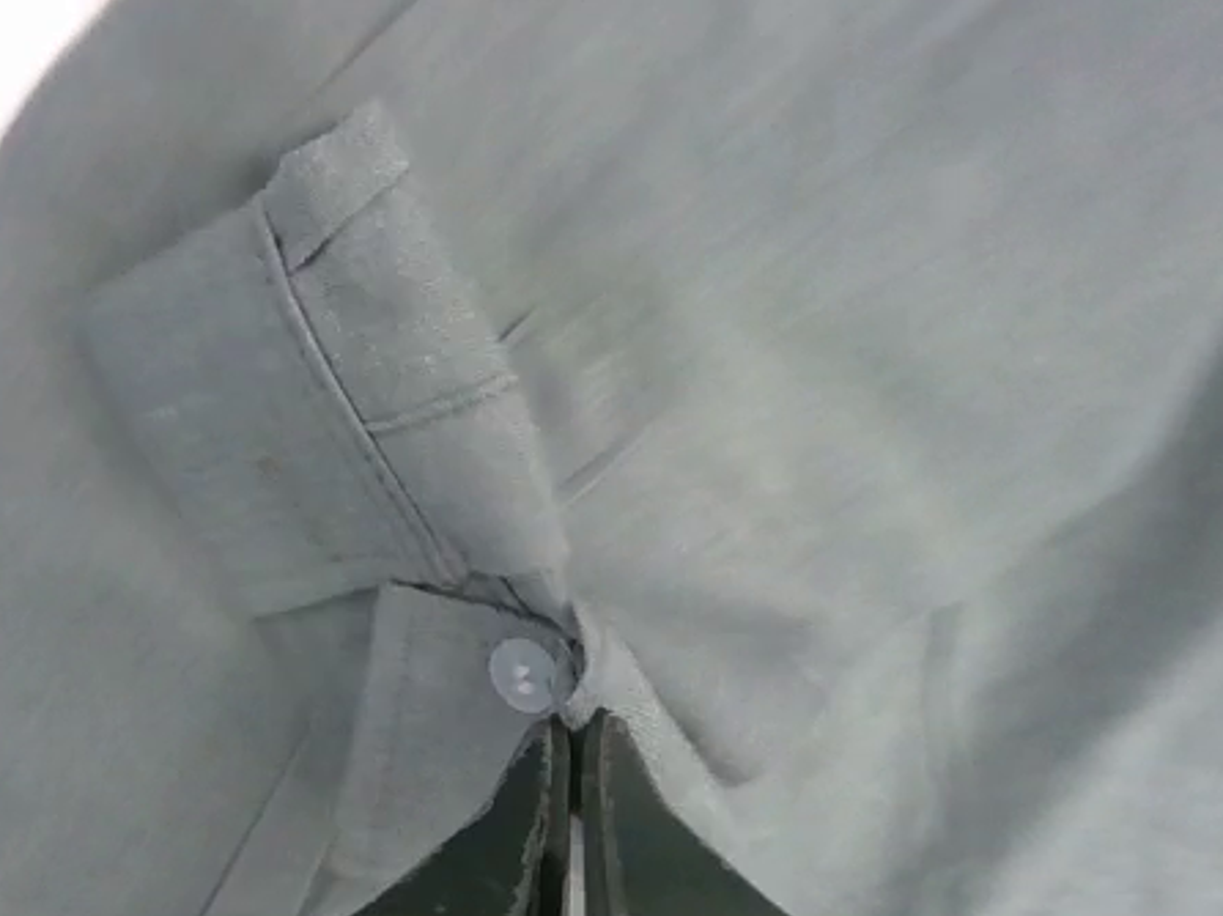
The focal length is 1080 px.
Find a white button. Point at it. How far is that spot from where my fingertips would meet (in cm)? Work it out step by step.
Where the fingertips would meet: at (576, 744), depth ≈ 14.9 cm
White button: at (522, 667), depth ≈ 17.2 cm
Ahead = object depth - fingertip depth = 17.2 - 14.9 = 2.3 cm
Right of the fingertips ≈ -0.9 cm
Down from the fingertips ≈ -0.9 cm
Distance = √(ahead² + right² + down²) = √(2.3² + (-0.9)² + (-0.9)²) = 2.6 cm
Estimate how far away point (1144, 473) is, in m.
0.220
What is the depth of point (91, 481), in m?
0.177
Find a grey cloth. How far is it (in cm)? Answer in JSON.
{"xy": [911, 357], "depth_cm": 20.3}
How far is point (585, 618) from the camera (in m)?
0.175
